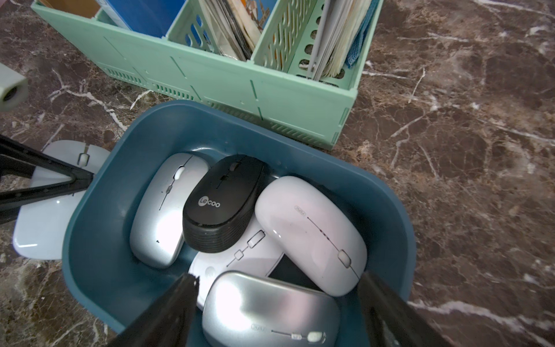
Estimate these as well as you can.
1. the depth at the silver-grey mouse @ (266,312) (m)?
0.146
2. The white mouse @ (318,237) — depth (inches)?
6.2
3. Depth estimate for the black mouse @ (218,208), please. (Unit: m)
0.160
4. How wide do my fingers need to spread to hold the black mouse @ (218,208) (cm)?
5.7
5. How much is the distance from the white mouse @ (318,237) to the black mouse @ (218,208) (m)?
0.085
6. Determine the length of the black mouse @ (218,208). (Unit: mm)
94
